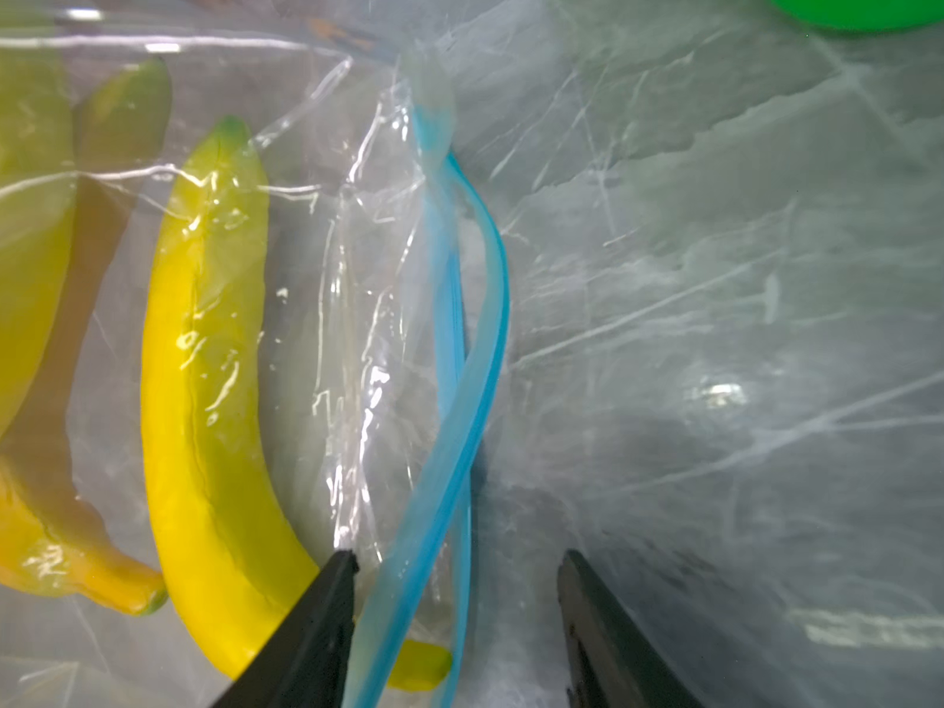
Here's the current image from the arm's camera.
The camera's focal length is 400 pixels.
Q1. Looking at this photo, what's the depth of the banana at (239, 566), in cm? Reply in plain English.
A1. 11.6 cm from the camera.

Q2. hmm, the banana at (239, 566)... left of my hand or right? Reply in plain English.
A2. Left, I think.

